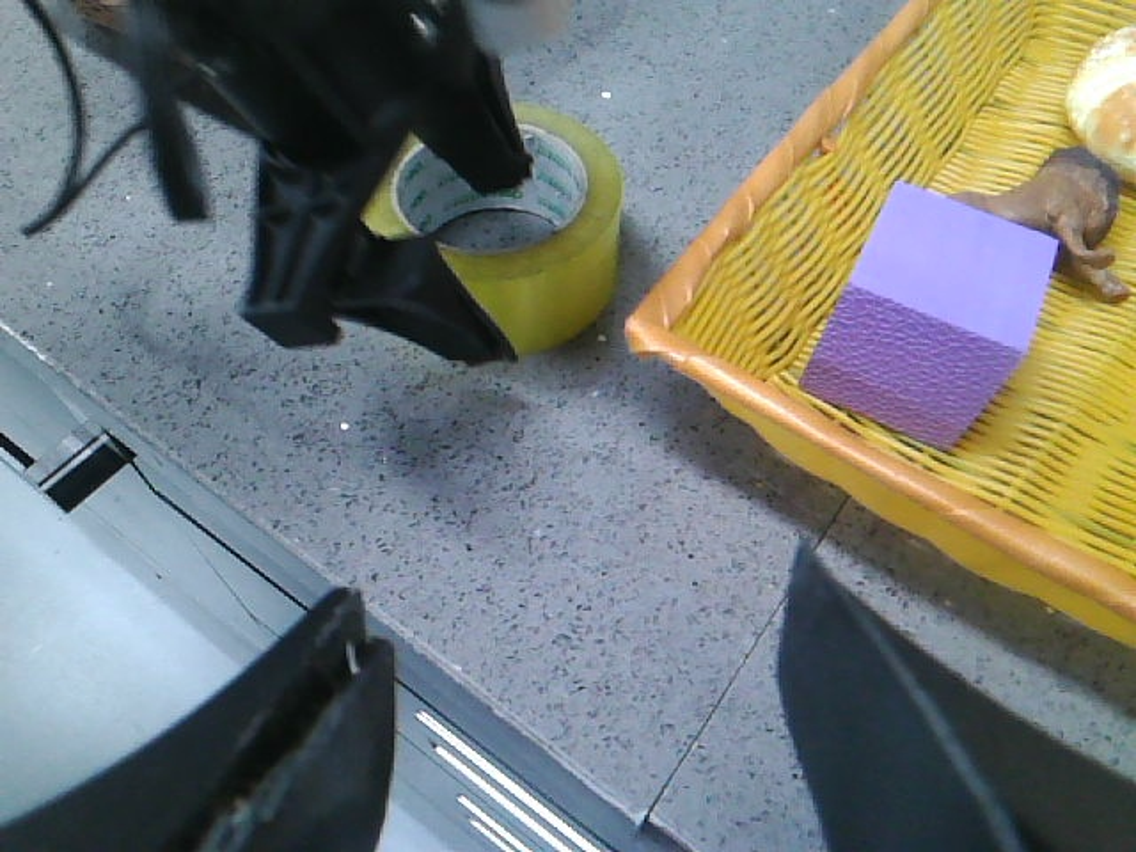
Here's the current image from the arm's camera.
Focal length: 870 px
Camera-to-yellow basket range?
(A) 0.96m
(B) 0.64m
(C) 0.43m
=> C
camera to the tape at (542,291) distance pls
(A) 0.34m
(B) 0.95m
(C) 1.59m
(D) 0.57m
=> A
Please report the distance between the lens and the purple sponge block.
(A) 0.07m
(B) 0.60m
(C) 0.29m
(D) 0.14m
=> C
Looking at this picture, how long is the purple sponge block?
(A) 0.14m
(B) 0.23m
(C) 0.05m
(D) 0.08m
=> D
